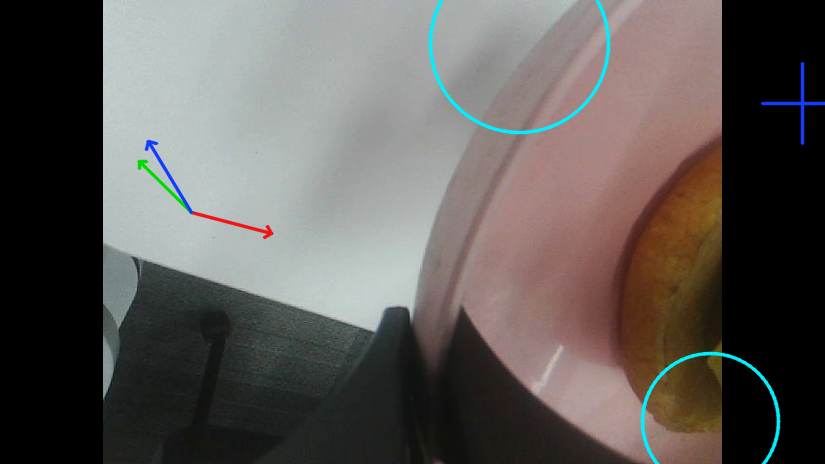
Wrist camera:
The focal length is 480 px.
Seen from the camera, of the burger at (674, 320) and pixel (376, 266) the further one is pixel (376, 266).
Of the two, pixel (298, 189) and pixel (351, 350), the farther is pixel (351, 350).
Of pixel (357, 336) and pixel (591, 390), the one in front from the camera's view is pixel (591, 390).
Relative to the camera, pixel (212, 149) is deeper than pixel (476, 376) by 11.8 centimetres.
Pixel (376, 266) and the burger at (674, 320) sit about 13.9 centimetres from each other.
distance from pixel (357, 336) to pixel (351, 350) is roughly 3.7 centimetres
